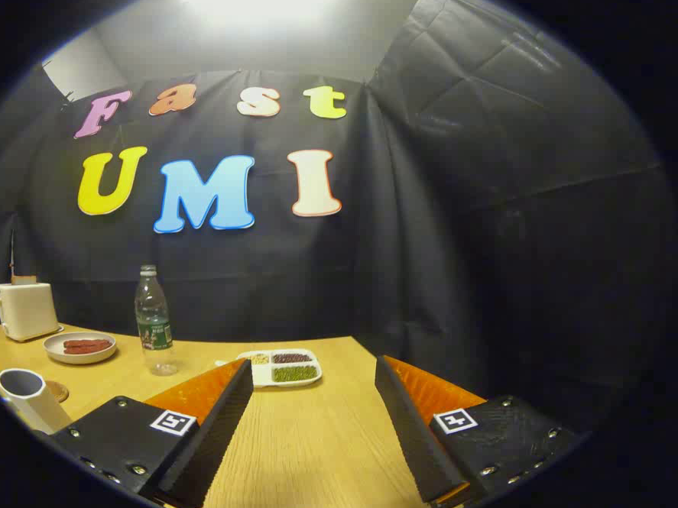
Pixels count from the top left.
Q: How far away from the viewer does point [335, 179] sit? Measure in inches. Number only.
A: 30.8
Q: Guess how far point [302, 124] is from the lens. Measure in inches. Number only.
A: 30.4
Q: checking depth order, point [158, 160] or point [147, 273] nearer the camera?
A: point [147, 273]
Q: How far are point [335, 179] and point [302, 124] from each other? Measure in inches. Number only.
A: 10.9
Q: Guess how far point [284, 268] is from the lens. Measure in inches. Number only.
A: 27.5
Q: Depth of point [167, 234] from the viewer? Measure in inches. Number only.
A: 24.1
